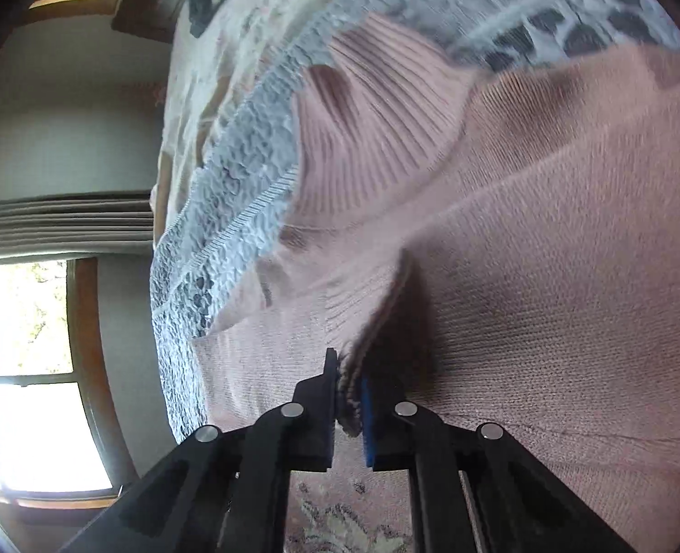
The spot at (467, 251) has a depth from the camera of 5 inches.
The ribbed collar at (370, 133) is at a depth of 7 inches.
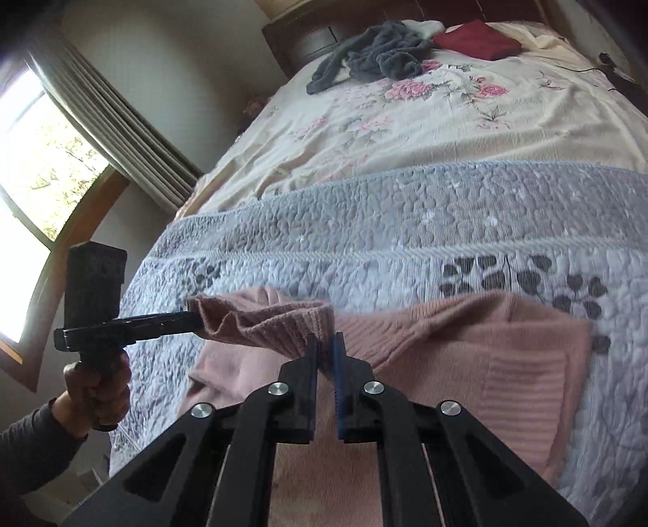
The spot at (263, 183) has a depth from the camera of 22 inches.
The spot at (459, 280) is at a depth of 9 inches.
